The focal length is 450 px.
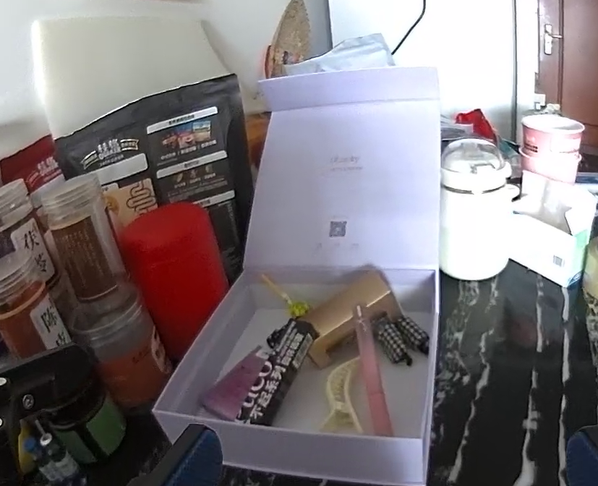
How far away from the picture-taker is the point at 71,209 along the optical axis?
0.349m

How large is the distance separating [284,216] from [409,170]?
15.3 cm

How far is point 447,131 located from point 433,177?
398 mm

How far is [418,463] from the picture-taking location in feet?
0.909

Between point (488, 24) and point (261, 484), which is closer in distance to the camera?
point (261, 484)

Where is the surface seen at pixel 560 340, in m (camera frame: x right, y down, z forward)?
(0.265, 0.097, 0.391)

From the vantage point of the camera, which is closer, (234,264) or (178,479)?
(178,479)

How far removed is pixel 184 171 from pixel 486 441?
0.429 metres

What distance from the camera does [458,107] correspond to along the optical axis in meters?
1.011

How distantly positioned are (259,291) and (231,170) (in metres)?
0.149

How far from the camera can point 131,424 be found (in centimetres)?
40.2

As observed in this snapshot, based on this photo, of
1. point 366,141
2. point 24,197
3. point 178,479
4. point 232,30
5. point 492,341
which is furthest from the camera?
point 232,30

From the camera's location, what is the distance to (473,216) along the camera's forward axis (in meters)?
0.470

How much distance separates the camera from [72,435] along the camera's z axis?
34.1cm

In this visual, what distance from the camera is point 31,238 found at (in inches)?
14.40

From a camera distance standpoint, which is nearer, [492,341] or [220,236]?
[492,341]

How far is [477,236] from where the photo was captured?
1.572ft

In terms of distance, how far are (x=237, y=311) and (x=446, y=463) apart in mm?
280

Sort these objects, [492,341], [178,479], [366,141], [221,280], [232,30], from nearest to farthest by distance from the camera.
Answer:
1. [178,479]
2. [492,341]
3. [221,280]
4. [366,141]
5. [232,30]

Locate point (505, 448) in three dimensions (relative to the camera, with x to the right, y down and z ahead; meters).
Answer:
(0.160, 0.163, 0.299)

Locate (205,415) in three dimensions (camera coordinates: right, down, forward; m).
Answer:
(-0.094, 0.159, 0.395)

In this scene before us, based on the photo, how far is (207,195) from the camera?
52.4 centimetres

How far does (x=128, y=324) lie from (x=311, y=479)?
0.212 meters
